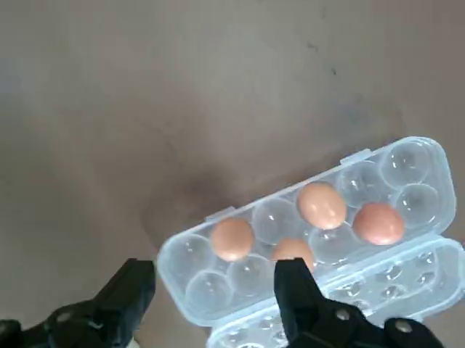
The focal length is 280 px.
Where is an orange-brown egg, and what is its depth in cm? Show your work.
Location: (231, 237)
Edge pixels: (212, 247), (252, 230)
Size in the image = √((252 − 212)² + (247 − 230)²) = 43 px
Actual size ≈ 4.3 cm
Distance from the camera = focal length × actual size / size in the image = 280 × 4.3 / 43 = 28.0 cm
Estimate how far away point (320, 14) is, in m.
0.271
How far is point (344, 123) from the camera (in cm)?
29.7
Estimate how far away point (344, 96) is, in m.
0.290
